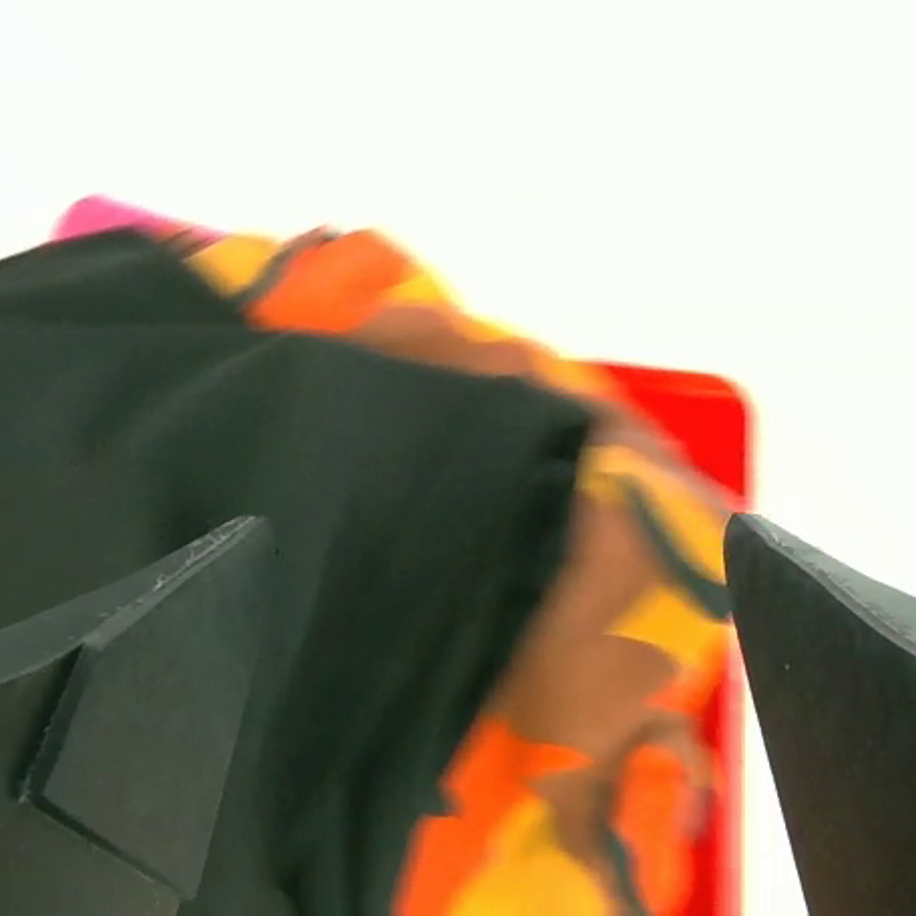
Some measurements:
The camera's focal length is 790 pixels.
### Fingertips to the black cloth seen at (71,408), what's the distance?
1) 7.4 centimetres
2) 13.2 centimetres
2) 13.2 centimetres

